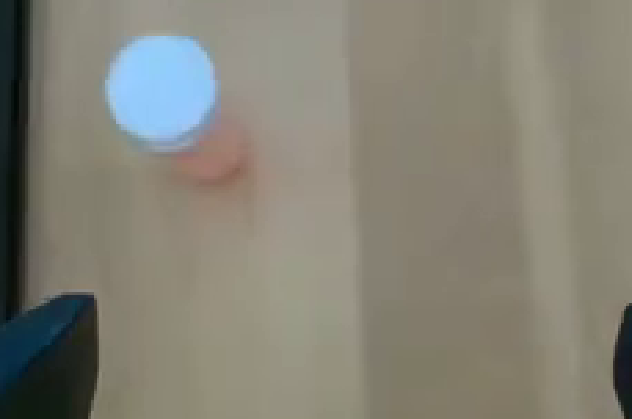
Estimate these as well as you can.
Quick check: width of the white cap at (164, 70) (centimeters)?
That'd be about 2.6 cm.
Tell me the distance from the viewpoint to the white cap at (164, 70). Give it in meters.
Maybe 0.208 m.
